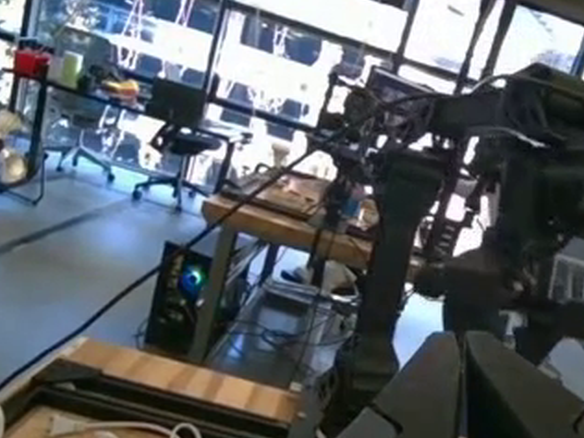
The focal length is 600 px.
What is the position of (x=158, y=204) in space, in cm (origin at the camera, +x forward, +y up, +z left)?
(474.5, 10.1, 96.5)

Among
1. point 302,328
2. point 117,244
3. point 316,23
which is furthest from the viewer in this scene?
point 316,23

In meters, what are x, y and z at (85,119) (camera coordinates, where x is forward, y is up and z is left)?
(4.468, 0.670, 1.367)

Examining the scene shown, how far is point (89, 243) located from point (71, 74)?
4.058 feet

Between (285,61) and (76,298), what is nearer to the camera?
(76,298)

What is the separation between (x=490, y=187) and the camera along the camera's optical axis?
483 mm

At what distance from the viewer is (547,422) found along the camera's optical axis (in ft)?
0.211

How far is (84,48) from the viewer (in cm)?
440.9

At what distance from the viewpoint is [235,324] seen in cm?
269.1

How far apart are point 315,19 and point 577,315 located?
161.22 inches

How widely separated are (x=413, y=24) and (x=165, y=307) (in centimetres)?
269.0

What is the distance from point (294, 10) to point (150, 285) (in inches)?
85.87

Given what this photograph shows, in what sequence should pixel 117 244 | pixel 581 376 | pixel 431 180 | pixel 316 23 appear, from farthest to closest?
pixel 316 23
pixel 117 244
pixel 581 376
pixel 431 180

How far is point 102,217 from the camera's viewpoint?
13.808 feet

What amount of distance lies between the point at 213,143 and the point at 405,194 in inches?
137.10

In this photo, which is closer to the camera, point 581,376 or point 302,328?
point 302,328

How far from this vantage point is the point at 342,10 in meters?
4.232

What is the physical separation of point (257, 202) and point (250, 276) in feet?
2.877

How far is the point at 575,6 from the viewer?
13.193 feet

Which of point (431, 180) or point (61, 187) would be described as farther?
point (61, 187)

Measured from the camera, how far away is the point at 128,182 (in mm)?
4648

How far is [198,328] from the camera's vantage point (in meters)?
2.197

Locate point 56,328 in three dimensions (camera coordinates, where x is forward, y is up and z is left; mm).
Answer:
(2697, -461, 963)
